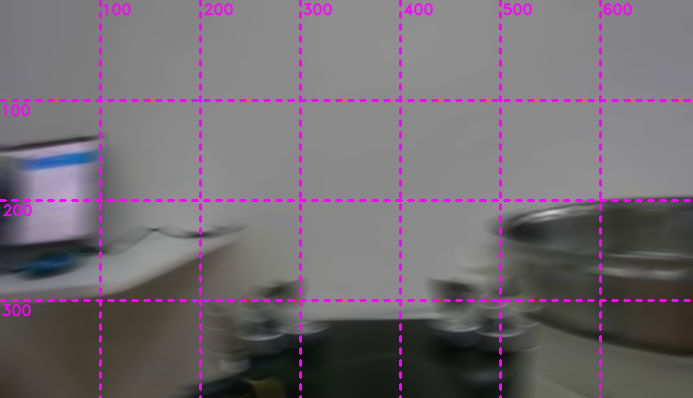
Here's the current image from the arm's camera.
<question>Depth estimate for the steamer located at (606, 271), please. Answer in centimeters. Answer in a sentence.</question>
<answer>From the viewpoint of this photo, the steamer located at (606, 271) is 27.2 centimeters away.</answer>
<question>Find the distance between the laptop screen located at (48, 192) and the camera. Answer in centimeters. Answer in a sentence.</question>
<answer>The distance between the camera and the laptop screen located at (48, 192) comes out to 76.6 centimeters.</answer>
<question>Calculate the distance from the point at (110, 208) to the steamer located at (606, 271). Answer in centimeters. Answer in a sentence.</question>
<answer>The straight-line distance between the point at (110, 208) and the steamer located at (606, 271) is 90.4 centimeters.</answer>
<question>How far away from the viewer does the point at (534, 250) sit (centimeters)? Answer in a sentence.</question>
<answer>Along the camera's viewing axis, the point at (534, 250) is 32.5 centimeters out.</answer>
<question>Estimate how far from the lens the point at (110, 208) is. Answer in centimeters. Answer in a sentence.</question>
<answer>The photo places the point at (110, 208) at a depth of 79.4 centimeters.</answer>
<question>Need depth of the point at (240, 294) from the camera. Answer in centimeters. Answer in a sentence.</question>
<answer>In this image, the depth of the point at (240, 294) is roughly 77.3 centimeters.</answer>
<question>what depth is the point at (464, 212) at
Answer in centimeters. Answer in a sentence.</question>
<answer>The distance from the camera to the point at (464, 212) is 70.1 centimeters.</answer>
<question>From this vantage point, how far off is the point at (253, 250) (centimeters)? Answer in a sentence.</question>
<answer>The range from the camera to the point at (253, 250) is 76.0 centimeters.</answer>
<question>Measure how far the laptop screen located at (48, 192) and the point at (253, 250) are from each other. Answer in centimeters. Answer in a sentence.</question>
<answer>The Euclidean distance from the laptop screen located at (48, 192) to the point at (253, 250) measures 46.6 centimeters.</answer>
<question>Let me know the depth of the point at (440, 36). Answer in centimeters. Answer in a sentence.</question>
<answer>In camera coordinates, the point at (440, 36) has a depth of 67.2 centimeters.</answer>
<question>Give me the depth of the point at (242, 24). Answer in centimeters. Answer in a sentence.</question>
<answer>Relative to the camera, the point at (242, 24) sits at a depth of 71.4 centimeters.</answer>
